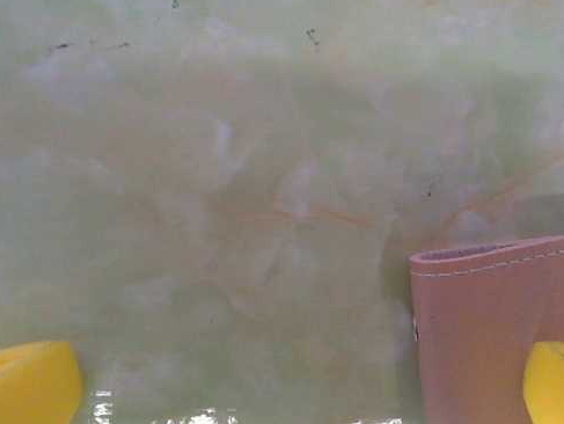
Work out how far the card holder at (511,322) is from the camera's viewpoint.
95 mm
Give me the range from the camera to point (102,80).
91 mm
Could you estimate how far point (114,44) is from the camera?
91 mm
Camera-to-point (280,273) range?
100 mm
depth from camera for point (473,95)
101 mm
Depth estimate for point (365,94), please.
98 mm
